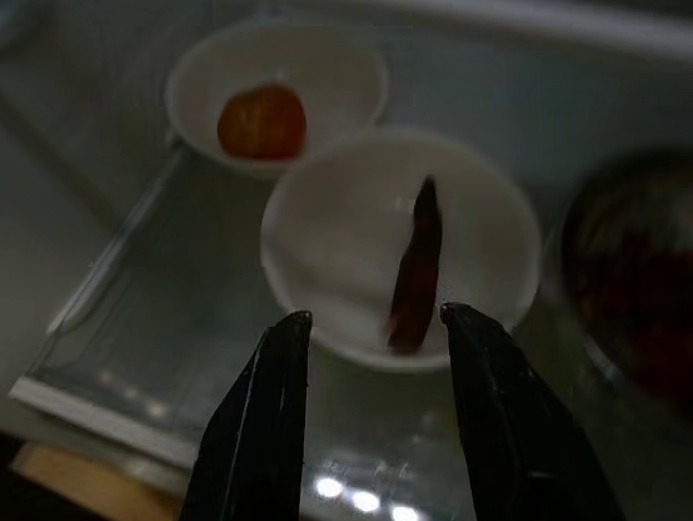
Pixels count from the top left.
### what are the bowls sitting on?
they're on a clear, shiny shelf that looks like glass, probably inside a fridge.

### For the dark chilli at (415,258) and the spot at (178,165), whose distance to the camera is larger?
the spot at (178,165)

### Need to know how much deeper the spot at (342,335) is than the spot at (302,331).
167 millimetres

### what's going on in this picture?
a dark two-fingered gripper is reaching towards a white bowl with a long dark red chilli-like pepper in it, with another white bowl holding a round orange-red item behind it and a bowl of dark red stuff off to the right.

### Is distance camera to the spot at (300,83) smaller than 700 millimetres? Reply YES or NO.
YES

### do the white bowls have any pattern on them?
no, they look plain

